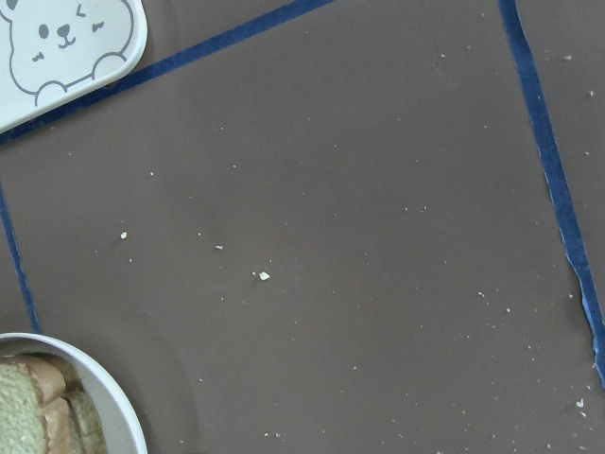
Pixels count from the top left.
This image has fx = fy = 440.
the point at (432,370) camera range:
0.276 metres
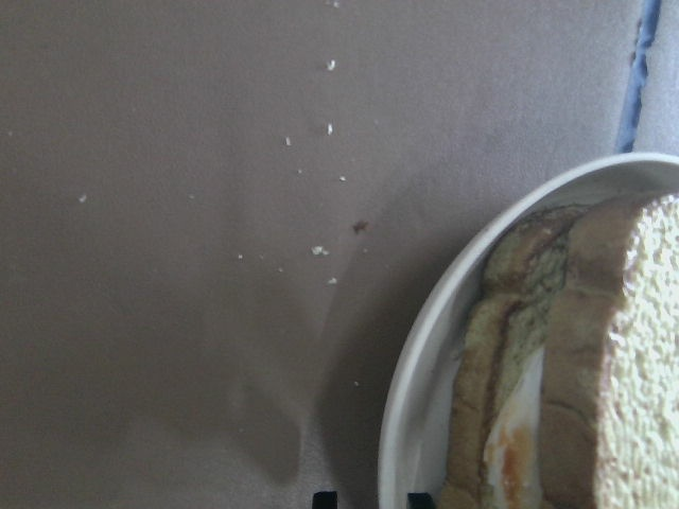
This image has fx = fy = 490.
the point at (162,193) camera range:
0.139 metres
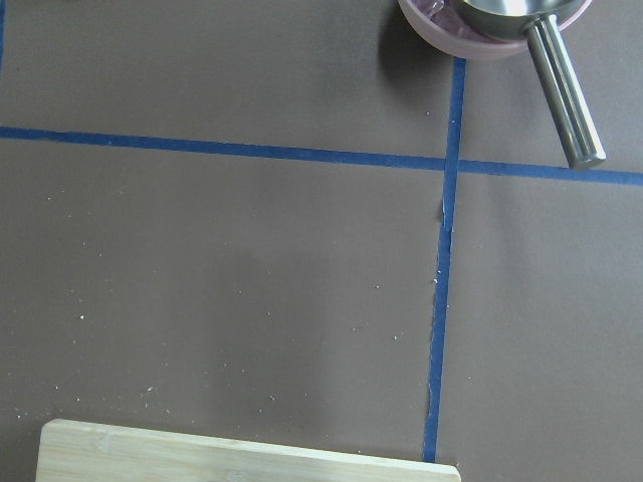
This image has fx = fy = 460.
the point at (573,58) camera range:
0.378 metres
